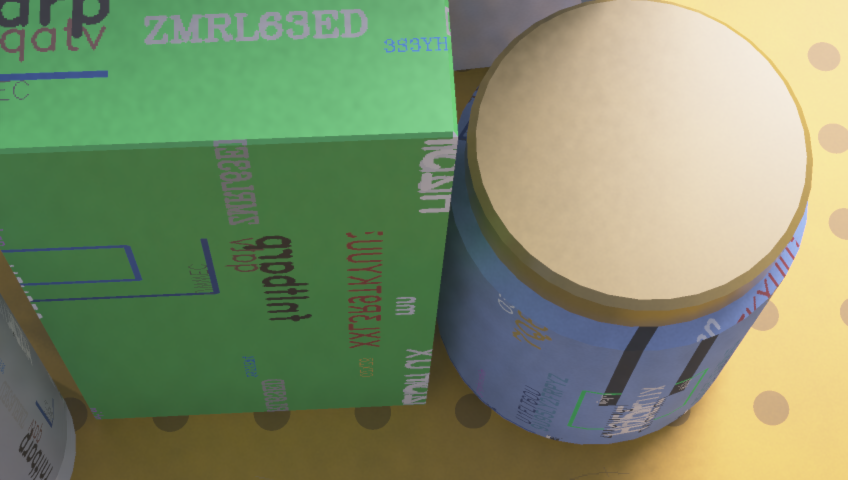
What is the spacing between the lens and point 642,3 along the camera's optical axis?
39.0 cm

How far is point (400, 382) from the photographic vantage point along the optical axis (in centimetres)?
44.2

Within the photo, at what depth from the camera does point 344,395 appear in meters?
0.45

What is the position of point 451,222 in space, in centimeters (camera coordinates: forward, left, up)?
(39.6, -0.7, 0.4)

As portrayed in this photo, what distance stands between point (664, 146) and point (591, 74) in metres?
0.03

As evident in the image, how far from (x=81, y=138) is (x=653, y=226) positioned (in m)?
0.14

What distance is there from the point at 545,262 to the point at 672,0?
18.3 cm

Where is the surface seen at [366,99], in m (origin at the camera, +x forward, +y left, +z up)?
(0.302, 0.011, 0.026)

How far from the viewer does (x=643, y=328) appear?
1.231ft

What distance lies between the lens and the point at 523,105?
1.242 ft

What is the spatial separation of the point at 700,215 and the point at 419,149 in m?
0.09

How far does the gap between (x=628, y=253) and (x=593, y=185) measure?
0.72 inches

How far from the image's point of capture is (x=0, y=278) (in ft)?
1.56

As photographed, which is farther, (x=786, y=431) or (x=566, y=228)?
(x=786, y=431)

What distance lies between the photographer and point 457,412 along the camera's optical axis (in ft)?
1.52

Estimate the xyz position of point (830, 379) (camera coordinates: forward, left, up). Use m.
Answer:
(0.471, -0.119, -0.041)

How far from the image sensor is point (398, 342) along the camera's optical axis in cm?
41.0

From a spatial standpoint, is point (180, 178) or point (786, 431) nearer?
point (180, 178)

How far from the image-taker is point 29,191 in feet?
1.02

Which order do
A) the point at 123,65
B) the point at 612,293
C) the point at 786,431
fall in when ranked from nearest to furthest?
the point at 123,65
the point at 612,293
the point at 786,431

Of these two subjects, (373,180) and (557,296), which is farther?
(557,296)

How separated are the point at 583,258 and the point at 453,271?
5.6 centimetres

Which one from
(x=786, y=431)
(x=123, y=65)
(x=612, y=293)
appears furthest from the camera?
(x=786, y=431)
